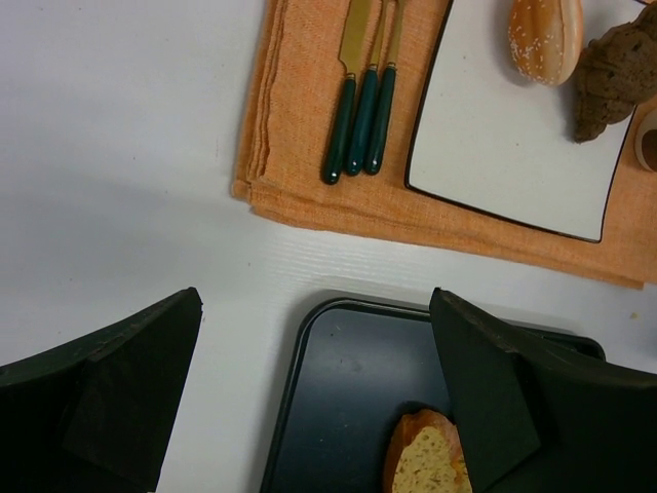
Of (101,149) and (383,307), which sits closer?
(101,149)

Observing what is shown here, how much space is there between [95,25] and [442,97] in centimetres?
25.7

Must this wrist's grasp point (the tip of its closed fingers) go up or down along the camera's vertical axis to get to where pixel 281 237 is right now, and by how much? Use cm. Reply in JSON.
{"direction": "up", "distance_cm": 2.6}

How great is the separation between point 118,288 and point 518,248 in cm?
34.4

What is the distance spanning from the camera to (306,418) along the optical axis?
14.46 inches

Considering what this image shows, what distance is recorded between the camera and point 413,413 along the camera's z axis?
39.8cm

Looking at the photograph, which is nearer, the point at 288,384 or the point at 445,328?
the point at 445,328

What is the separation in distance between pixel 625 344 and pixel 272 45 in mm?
491

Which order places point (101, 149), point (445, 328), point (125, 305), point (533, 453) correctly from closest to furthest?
point (533, 453), point (445, 328), point (101, 149), point (125, 305)

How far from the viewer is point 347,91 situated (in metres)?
0.31

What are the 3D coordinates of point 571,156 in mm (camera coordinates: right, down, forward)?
(222, -84, 370)

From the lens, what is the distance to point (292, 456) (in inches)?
14.59

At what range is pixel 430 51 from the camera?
1.054ft

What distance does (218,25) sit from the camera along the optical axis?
0.945 ft

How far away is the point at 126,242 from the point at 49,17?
0.510ft

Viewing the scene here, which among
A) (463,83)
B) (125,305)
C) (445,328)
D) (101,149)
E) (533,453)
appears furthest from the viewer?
(463,83)

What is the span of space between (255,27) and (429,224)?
0.673ft

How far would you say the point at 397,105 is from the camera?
324 millimetres

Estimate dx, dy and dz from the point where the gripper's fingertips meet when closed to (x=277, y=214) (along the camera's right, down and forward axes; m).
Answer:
(-0.036, -0.044, 0.168)

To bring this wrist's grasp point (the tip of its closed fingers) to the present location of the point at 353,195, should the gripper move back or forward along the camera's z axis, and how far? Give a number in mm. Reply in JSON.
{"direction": "forward", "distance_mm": 177}

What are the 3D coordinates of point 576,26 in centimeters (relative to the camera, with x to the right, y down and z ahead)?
(17.7, -16.0, 28.9)

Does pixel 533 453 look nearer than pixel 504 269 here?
Yes

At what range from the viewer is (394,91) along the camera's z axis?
1.056ft

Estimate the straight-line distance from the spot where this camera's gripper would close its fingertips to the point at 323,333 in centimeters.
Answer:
21.4

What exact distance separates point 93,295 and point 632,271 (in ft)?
1.66

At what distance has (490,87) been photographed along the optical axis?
0.34 m

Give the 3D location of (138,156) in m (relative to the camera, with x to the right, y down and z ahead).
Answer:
(-0.141, -0.066, 0.291)
